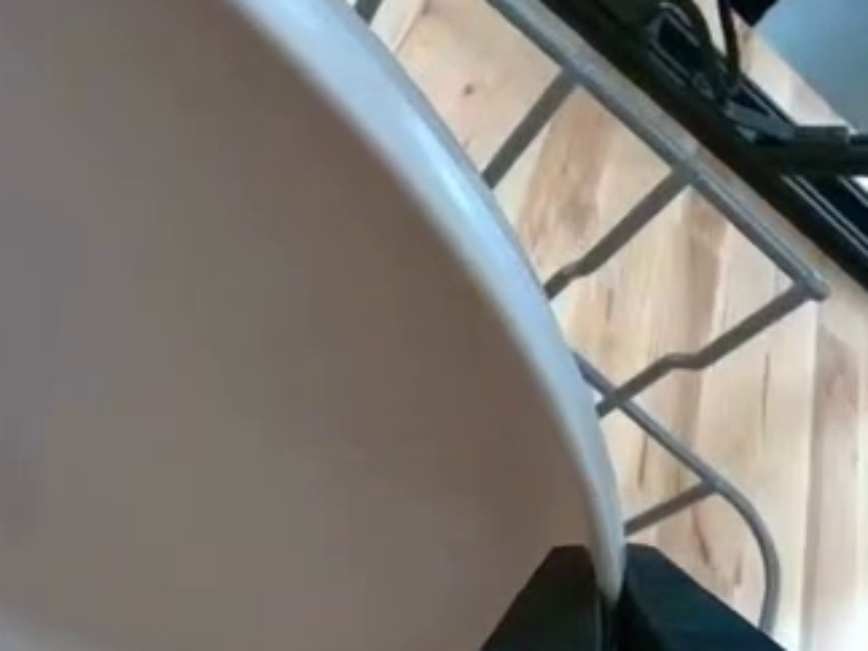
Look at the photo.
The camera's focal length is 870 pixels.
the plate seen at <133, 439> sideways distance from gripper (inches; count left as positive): 2.9
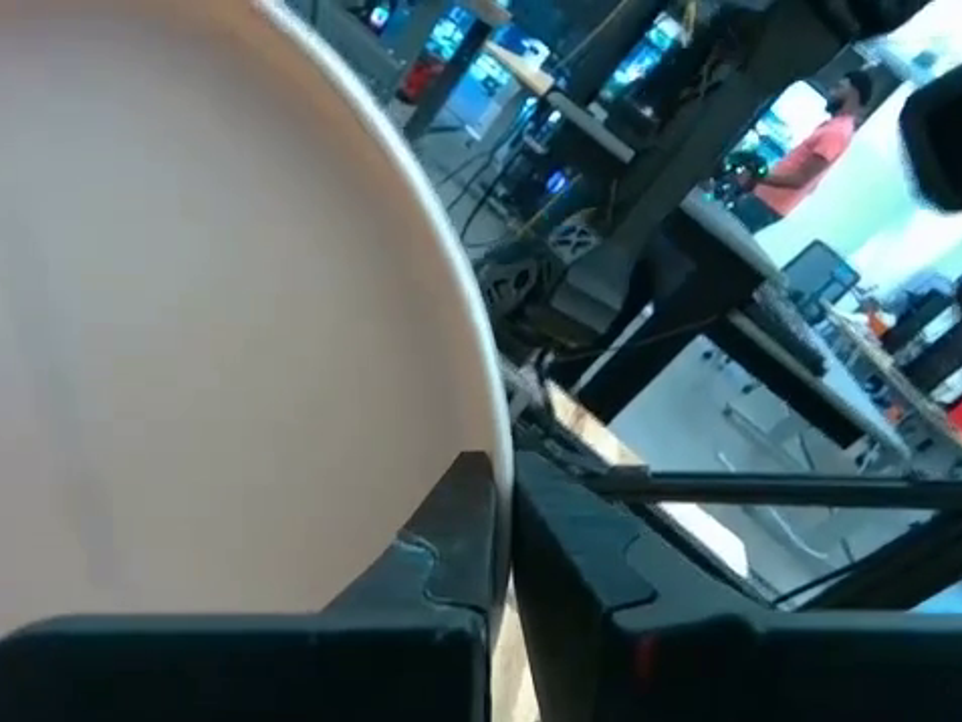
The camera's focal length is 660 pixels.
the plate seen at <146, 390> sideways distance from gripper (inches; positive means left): 2.8
